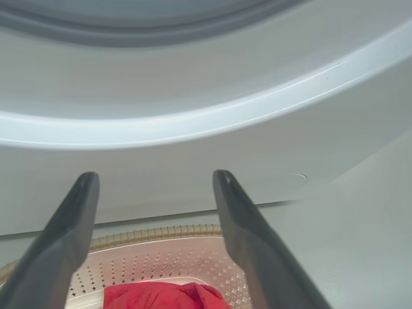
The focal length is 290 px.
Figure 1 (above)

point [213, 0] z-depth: 13.6 centimetres.
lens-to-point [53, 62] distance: 14.4 centimetres.
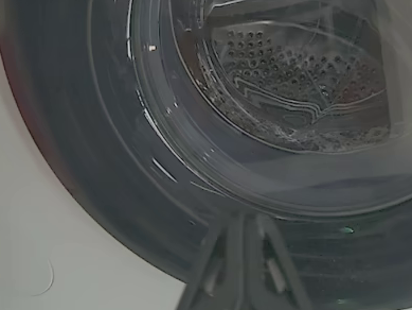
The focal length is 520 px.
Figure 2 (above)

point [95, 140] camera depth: 40.5 centimetres.
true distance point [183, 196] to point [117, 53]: 12.6 centimetres.
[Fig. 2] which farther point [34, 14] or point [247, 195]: Point [247, 195].
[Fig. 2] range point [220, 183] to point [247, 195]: 2.6 centimetres.
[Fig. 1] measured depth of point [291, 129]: 24.1 centimetres.
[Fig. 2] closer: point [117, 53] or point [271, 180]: Point [117, 53].
